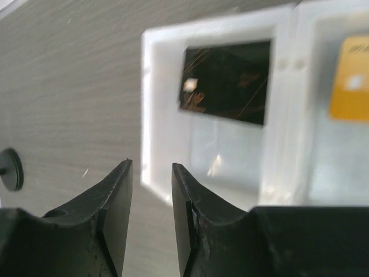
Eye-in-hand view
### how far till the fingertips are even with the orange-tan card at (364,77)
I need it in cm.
5.0 cm.

